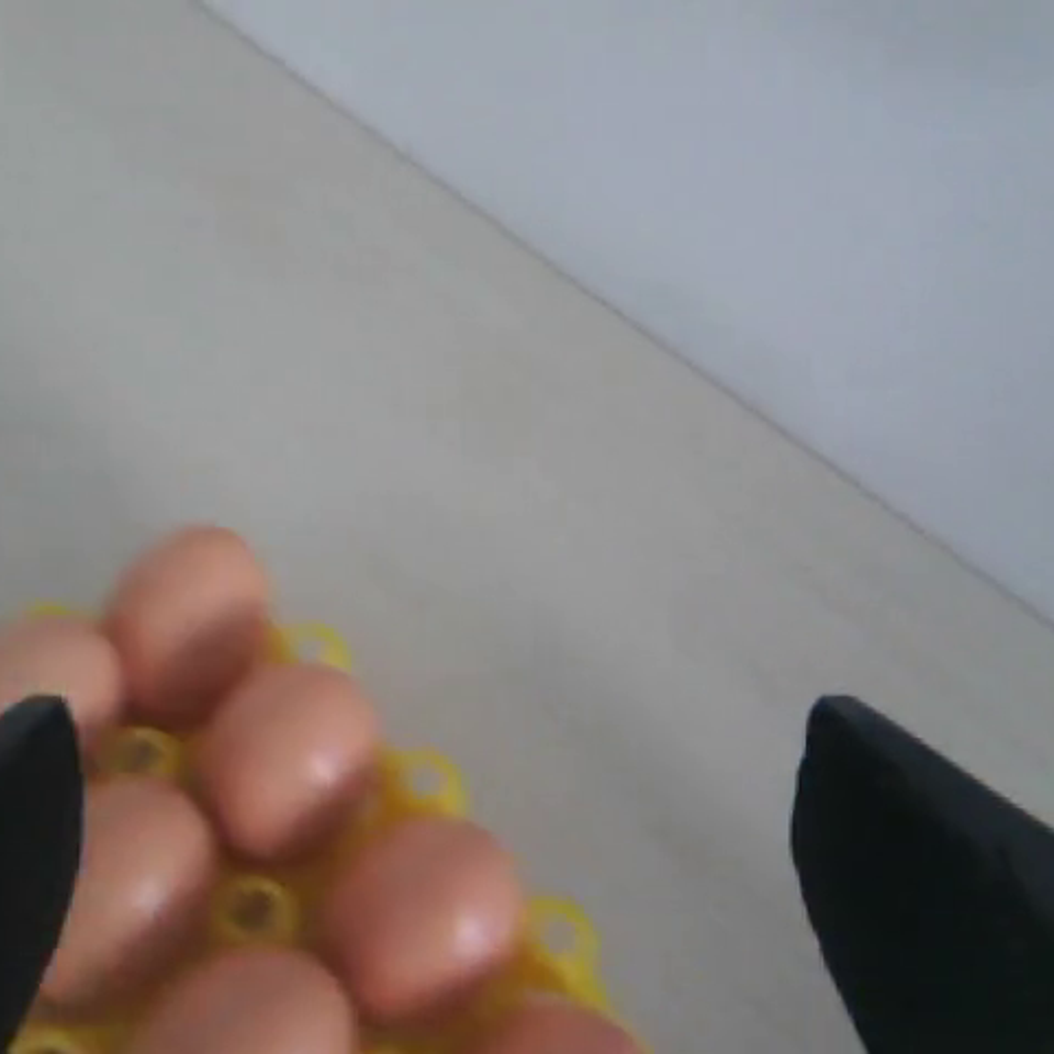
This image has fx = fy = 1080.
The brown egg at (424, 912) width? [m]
0.041 metres
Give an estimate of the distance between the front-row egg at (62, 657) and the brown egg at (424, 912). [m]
0.098 metres
